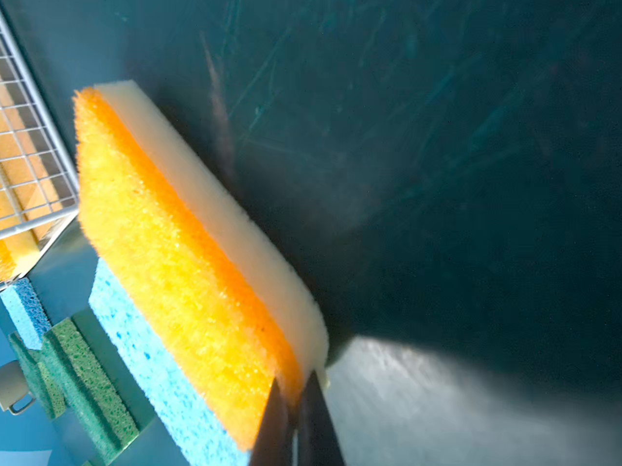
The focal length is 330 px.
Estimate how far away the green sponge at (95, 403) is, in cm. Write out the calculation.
Actual span ≈ 11.5 cm
Endpoints: (51, 328), (123, 449)
Span in pixels = √((123 - 51)² + (449 - 328)²) = 141 px
Distance from the camera = focal length · actual span / span in pixels = 330 · 11.5 / 141 = 26.9 cm
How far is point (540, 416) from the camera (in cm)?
7.4
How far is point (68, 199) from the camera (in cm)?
18.2
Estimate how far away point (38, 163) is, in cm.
17.5
